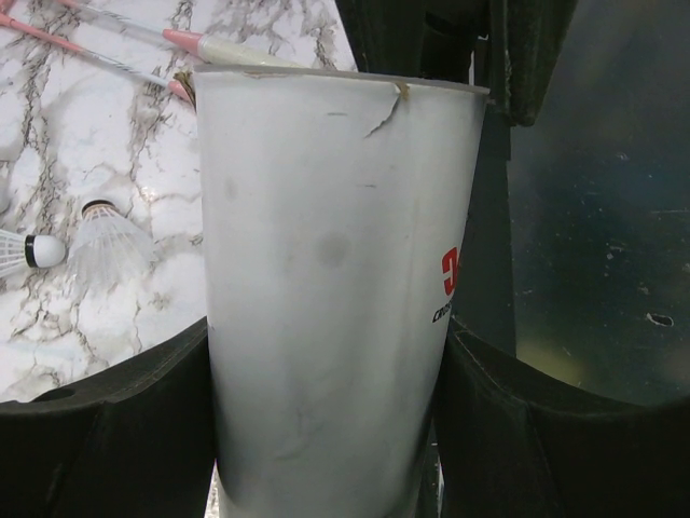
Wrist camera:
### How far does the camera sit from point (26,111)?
403 mm

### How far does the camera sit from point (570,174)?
422 mm

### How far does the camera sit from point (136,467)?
76 mm

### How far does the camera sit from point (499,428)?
73 mm

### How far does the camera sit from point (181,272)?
359 mm

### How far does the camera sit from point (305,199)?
73 mm

